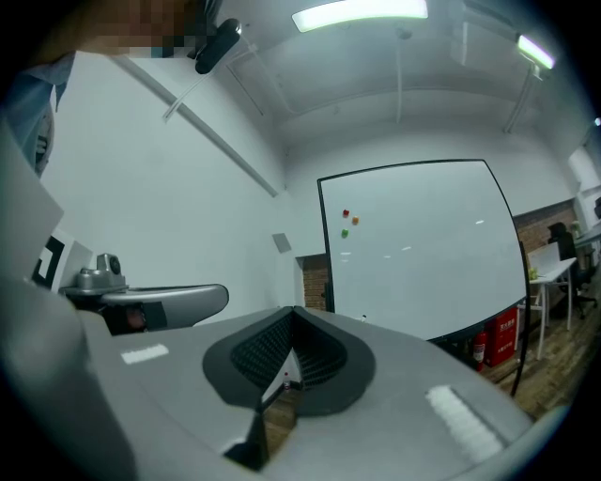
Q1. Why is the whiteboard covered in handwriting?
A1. It isn't; there's no visible handwriting, just a few small coloured dots.

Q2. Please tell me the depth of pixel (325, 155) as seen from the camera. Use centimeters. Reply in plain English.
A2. Around 165.6 centimeters.

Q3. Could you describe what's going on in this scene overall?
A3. This is a fisheye view of an indoor room, looking past a grey gripper in the foreground toward a large board on a stand. The walls are mostly white with some brick showing, and lights are on overhead. Off to the right there are white desks and a dark chair on a wood-look floor.

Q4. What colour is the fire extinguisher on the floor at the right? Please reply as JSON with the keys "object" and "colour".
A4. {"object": "fire extinguisher", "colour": "red"}

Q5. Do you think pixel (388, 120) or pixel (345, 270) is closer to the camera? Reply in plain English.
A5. Pixel (345, 270) is in front.

